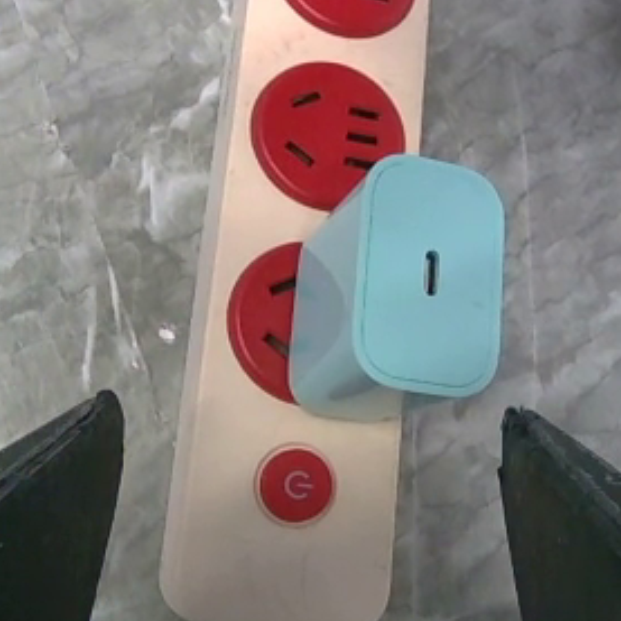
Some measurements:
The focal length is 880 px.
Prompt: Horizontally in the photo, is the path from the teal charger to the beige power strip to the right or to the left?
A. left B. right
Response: A

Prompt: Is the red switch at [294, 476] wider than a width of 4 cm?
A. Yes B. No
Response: B

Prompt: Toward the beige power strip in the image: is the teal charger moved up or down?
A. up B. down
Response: B

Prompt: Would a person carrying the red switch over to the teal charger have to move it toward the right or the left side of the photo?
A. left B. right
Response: B

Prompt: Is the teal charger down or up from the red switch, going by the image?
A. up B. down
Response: A

